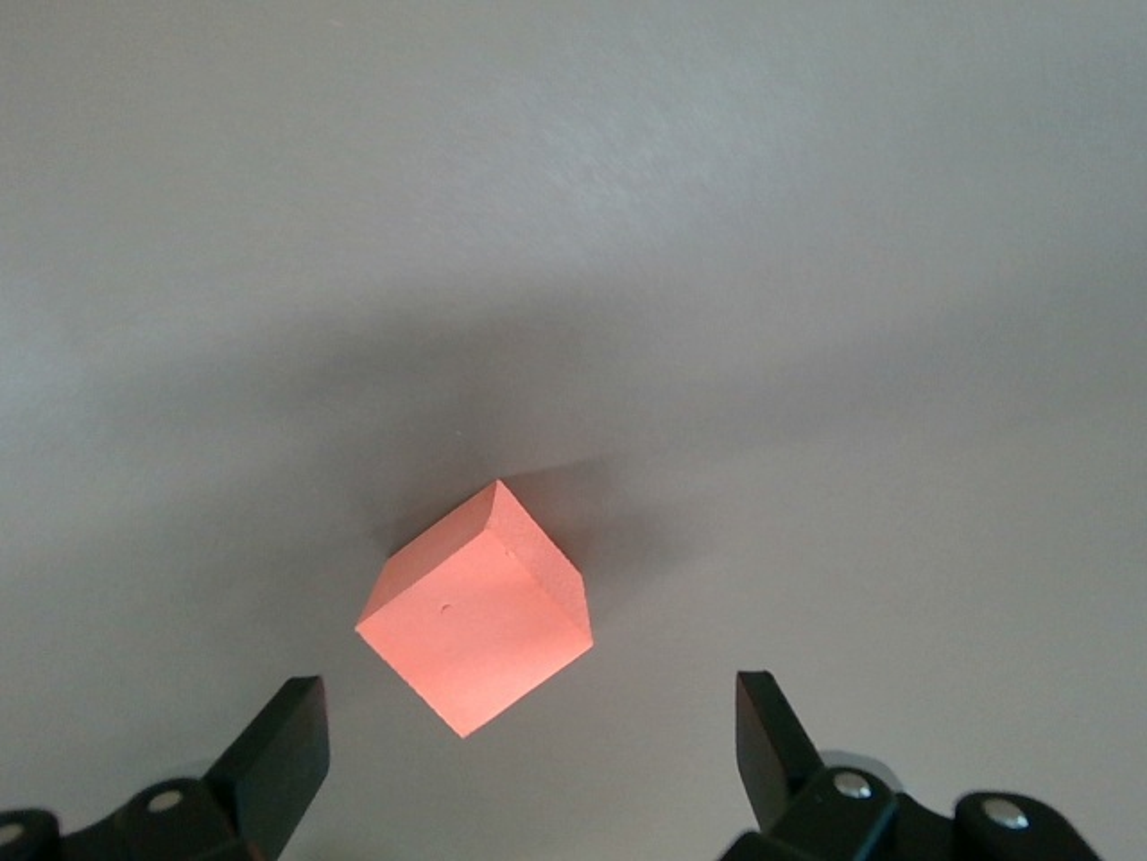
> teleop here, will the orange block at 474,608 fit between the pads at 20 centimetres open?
yes
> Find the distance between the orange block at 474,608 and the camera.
approximately 0.249 metres
